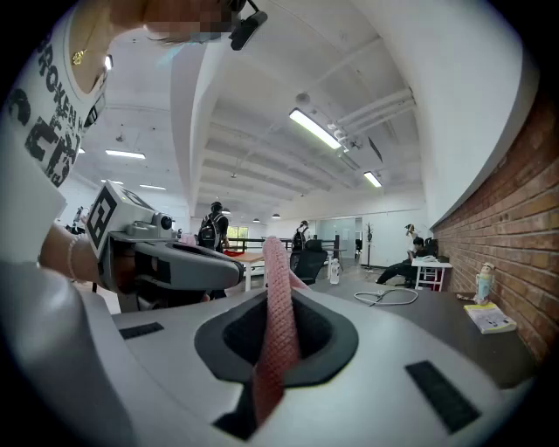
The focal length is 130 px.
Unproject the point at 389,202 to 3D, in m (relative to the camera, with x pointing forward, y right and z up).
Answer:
(4.354, 4.281, 0.795)

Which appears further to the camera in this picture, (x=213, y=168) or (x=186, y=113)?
(x=213, y=168)

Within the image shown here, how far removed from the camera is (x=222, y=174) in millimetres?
4571

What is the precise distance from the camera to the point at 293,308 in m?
0.081

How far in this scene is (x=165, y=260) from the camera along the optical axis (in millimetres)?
77

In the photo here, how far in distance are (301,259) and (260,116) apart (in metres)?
2.797

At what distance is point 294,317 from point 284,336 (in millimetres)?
15

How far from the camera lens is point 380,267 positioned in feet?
14.394

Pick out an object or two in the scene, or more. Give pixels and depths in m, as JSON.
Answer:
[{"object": "cloth", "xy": [279, 323], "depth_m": 0.071}]

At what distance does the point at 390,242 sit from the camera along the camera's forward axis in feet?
13.739

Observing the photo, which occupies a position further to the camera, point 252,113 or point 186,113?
point 252,113

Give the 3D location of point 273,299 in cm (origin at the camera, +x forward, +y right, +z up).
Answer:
(8.1, -0.5, -5.2)

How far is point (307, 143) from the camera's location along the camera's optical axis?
3.071 metres

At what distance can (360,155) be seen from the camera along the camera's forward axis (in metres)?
2.525

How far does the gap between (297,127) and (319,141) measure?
77.4 cm

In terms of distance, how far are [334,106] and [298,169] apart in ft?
9.854

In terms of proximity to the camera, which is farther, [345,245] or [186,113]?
[345,245]

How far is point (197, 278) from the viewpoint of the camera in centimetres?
8.5
